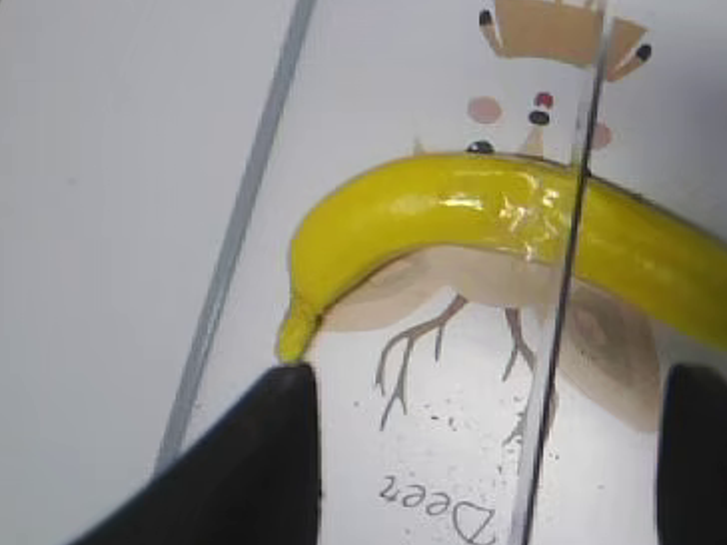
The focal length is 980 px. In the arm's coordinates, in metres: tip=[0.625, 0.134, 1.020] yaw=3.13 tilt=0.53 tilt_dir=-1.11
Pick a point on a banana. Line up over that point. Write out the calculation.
Banana: pixel (496, 202)
Spot straight below the gripper: (647, 346)
Error right in the image ≈ -0.048 m
Error up in the image ≈ 0.048 m
Image right, in the arm's axes = (cos(yaw), sin(yaw)) = (cos(3.13), sin(3.13)) = (-1.000, 0.012)
Image up, in the arm's axes = (-sin(yaw), cos(yaw)) = (-0.012, -1.000)
Move = error right × image right + error up × image up = -0.048 × (-1.000, 0.012) + 0.048 × (-0.012, -1.000) = (0.047, -0.049) m
Target = tip + move = (0.625, 0.134) + (0.047, -0.049) = (0.672, 0.085) m
Length of the move = √(0.047² + (-0.049)²) = 0.068 m
Lined up already (within 0.02 m)? 0.068 ≥ 0.02, so no
